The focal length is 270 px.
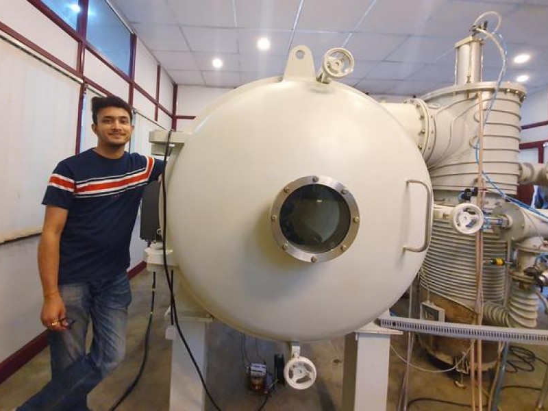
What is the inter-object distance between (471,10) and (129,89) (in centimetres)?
314

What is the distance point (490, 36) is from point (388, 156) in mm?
1103

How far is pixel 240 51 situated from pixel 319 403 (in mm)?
3223

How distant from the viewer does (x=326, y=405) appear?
140 cm

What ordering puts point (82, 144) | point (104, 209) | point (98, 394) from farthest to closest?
1. point (82, 144)
2. point (98, 394)
3. point (104, 209)

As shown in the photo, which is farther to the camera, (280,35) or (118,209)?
(280,35)

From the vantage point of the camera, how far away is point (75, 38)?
1.88 meters

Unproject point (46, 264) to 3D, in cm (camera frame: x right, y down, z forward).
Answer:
(-79, 20, 93)

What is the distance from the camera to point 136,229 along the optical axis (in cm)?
294

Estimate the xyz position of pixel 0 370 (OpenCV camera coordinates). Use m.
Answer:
(-1.43, 0.86, 1.39)

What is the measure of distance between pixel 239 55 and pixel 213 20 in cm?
68

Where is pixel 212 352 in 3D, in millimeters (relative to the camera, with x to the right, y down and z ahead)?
(-417, 987, 1828)

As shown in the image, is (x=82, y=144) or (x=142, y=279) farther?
(x=142, y=279)

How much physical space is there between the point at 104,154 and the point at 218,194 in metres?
0.68

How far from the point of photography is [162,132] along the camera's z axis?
747 millimetres

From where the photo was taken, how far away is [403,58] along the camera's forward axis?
122 inches

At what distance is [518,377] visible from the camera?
5.66 ft

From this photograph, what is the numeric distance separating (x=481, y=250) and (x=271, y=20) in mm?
2414

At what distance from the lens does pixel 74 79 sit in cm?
184

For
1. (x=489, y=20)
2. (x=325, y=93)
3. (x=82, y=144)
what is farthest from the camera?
(x=489, y=20)

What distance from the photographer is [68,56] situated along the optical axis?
1.82 meters

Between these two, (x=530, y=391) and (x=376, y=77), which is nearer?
(x=530, y=391)

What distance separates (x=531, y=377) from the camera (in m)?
1.73
